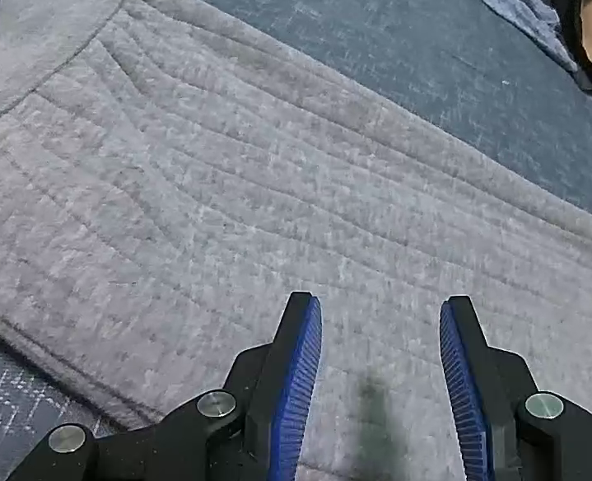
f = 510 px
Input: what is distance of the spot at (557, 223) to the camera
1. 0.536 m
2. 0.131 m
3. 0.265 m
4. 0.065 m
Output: 3. 0.265 m
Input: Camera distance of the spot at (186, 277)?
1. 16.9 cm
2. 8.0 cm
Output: 1. 16.9 cm
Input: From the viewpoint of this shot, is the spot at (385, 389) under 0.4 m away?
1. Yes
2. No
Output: 1. Yes
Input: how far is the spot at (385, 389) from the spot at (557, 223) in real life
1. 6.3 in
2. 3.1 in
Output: 1. 6.3 in
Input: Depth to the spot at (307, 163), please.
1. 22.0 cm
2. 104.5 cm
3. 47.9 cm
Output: 1. 22.0 cm
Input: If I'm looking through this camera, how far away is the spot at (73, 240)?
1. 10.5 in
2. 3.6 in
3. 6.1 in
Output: 3. 6.1 in
